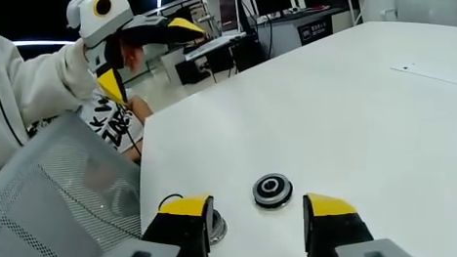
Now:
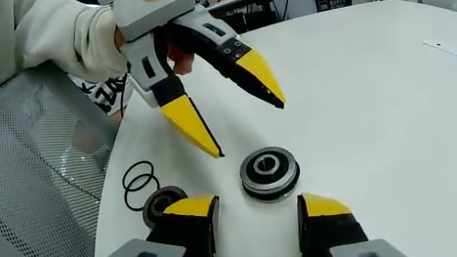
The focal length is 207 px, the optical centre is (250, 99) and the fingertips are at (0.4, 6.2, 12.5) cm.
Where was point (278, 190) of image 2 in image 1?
[278, 200]
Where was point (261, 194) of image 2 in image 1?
[268, 205]
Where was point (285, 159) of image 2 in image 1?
[282, 181]
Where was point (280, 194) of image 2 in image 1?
[280, 204]
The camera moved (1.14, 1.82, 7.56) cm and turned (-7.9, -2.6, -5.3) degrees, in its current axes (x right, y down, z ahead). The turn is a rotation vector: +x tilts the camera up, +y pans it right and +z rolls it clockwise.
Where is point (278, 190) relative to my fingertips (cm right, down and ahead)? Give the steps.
In image 1: (278, 200)
Lens distortion: too large to triangulate
Depth ≈ 12.8 cm
Right of the camera ≈ 1.8 cm
Down from the camera ≈ 6.1 cm
From the fingertips = (right, down, depth) - fingertips = (1.8, 6.1, 12.8) - (0.4, 6.2, 12.5) = (1.4, -0.1, 0.3) cm
If I closed now, would that point be between the fingertips? yes
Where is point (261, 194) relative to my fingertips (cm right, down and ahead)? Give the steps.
In image 1: (268, 205)
Lens distortion: too large to triangulate
Depth ≈ 13.1 cm
Right of the camera ≈ 0.7 cm
Down from the camera ≈ 6.6 cm
From the fingertips = (right, down, depth) - fingertips = (0.7, 6.6, 13.1) - (0.4, 6.2, 12.5) = (0.3, 0.4, 0.6) cm
If I closed now, would that point be between the fingertips? maybe
